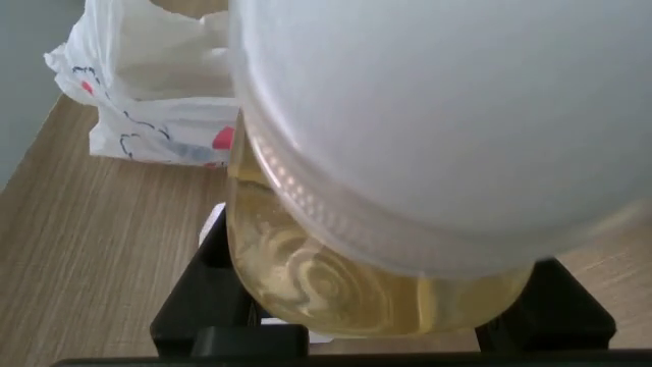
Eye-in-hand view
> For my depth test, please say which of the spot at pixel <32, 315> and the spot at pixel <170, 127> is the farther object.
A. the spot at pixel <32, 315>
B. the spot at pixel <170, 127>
B.
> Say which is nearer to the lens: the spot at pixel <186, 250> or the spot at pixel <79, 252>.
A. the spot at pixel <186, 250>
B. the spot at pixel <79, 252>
B.
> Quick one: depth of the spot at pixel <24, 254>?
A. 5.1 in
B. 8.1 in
B.
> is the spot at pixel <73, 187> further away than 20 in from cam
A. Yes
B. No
B.
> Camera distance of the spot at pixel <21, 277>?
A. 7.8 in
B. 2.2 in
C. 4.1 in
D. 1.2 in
A.
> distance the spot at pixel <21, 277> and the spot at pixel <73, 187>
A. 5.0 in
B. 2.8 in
B.
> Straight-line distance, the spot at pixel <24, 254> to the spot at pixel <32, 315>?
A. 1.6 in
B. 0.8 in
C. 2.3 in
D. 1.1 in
A.
